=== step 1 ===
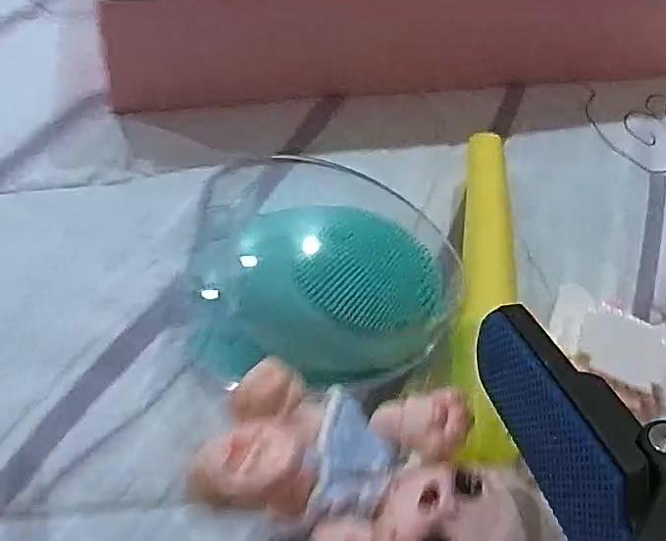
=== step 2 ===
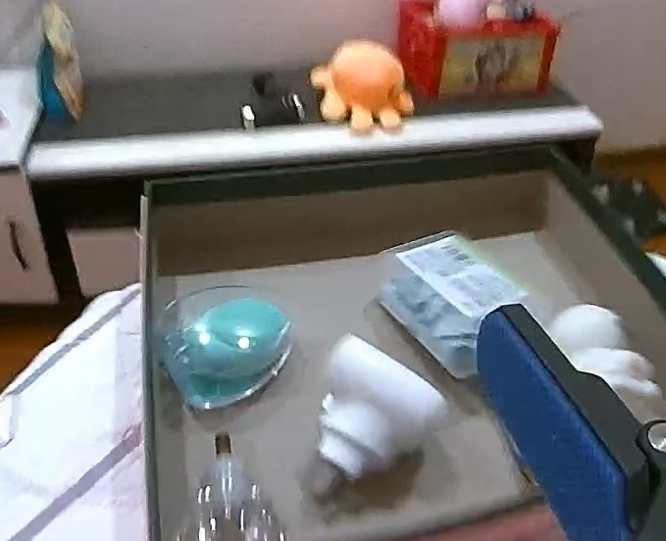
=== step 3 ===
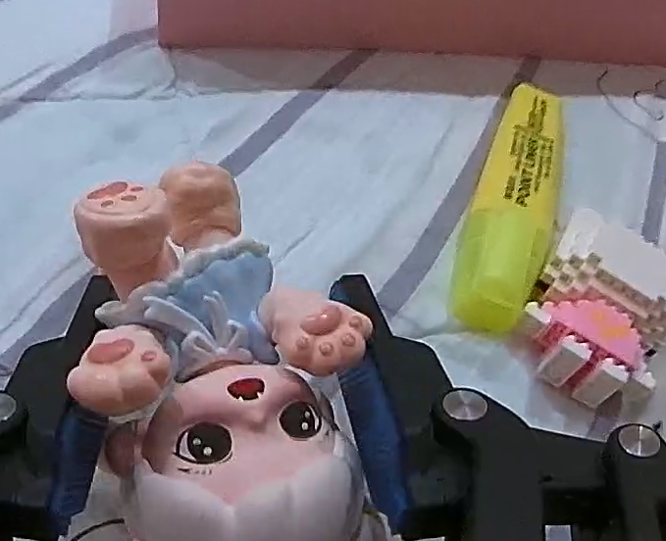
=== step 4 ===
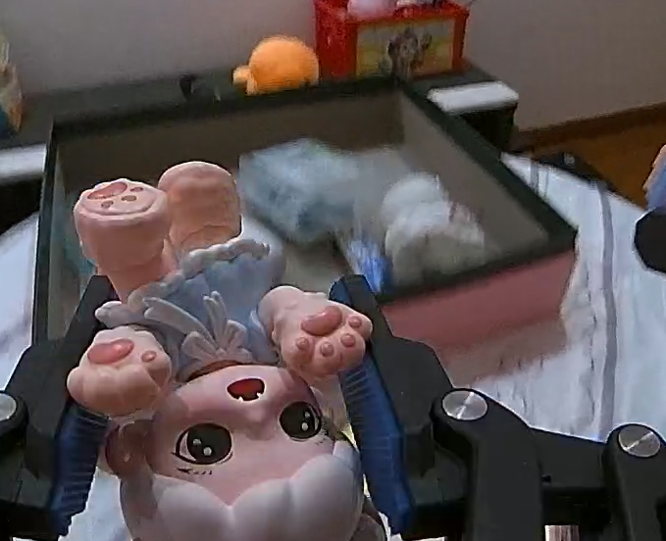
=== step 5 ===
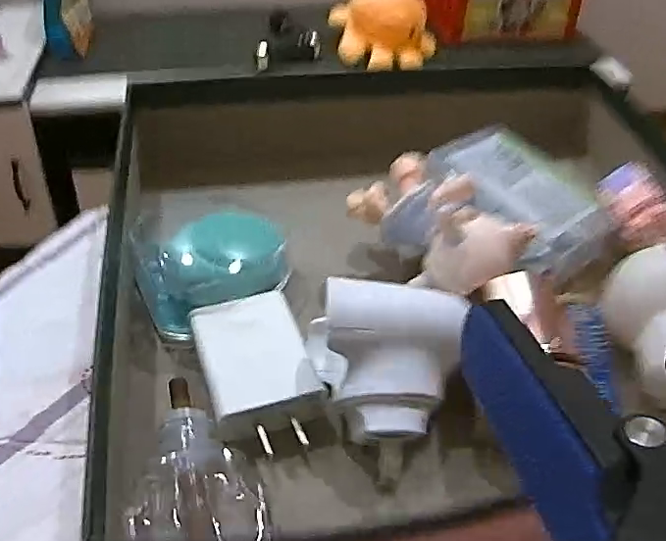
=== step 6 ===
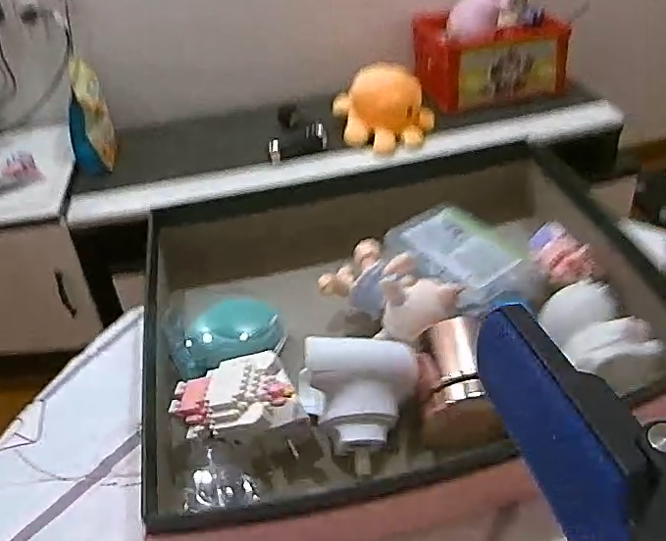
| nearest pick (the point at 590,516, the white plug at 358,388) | point at 590,516 |
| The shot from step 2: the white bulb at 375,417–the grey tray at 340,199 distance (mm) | 164 |
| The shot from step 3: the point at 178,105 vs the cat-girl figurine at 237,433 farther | point at 178,105 |
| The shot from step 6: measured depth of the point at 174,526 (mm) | 220 |
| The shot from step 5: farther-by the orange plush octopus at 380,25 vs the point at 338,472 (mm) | 789 |
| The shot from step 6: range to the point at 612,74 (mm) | 1564 |
